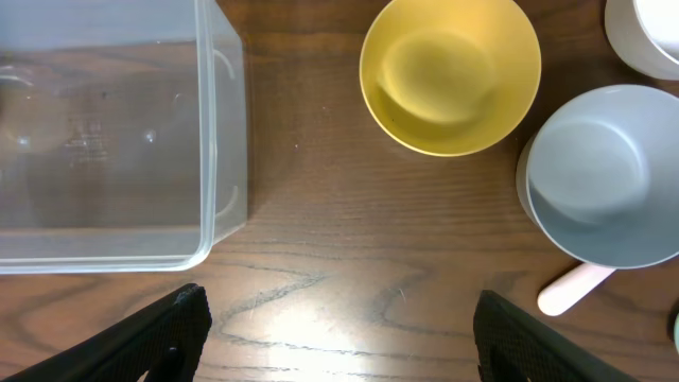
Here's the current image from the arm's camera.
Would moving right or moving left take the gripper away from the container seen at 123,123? right
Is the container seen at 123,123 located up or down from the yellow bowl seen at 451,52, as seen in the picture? down
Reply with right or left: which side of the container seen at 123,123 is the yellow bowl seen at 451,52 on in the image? right
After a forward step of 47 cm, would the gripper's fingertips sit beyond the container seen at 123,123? yes
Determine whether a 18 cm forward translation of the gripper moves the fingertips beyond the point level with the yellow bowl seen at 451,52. no
